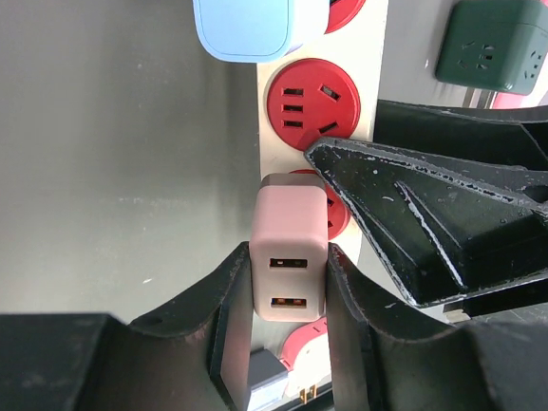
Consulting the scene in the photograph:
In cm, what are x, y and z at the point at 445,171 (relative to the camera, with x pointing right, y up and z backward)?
(5.9, 1.2, -12.4)

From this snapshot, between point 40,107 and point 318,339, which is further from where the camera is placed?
point 318,339

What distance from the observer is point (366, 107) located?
5.40 inches

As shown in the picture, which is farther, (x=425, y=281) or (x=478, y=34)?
(x=478, y=34)

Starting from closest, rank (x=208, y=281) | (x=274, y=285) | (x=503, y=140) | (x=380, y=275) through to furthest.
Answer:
(x=208, y=281)
(x=274, y=285)
(x=503, y=140)
(x=380, y=275)

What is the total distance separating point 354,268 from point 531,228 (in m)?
0.065

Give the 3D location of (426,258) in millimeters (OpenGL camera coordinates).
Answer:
(63, -22, -150)

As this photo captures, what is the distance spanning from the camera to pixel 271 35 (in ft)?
0.337

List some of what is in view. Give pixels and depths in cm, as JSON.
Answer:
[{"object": "pink USB plug", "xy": [290, 252], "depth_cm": 12.1}]

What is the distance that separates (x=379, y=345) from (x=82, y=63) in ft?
0.447

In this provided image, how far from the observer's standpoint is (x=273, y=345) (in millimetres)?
275

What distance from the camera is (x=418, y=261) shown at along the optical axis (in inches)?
6.01

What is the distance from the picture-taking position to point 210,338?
6.9 centimetres

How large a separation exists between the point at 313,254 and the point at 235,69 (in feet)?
0.322

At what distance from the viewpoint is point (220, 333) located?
77mm

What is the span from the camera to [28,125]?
0.424 feet

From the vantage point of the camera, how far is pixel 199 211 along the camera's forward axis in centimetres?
18.8

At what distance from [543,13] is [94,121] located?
0.898 ft
